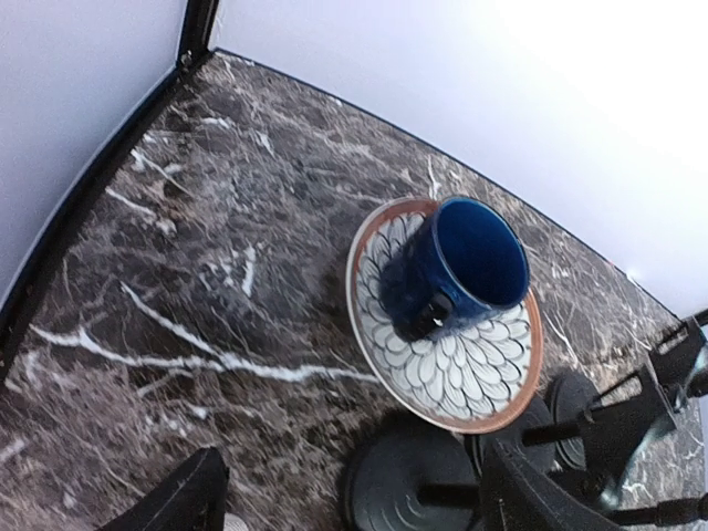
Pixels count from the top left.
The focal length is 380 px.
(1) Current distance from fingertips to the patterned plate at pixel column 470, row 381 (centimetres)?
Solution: Around 23.5 centimetres.
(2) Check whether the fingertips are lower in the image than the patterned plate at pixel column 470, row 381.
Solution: Yes.
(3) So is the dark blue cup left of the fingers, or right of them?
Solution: Right.
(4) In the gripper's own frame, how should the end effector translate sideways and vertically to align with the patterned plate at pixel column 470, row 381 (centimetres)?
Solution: Right: 10.3 centimetres, then down: 12.2 centimetres.
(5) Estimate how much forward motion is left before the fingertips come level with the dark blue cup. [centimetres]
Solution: Around 21.4 centimetres.
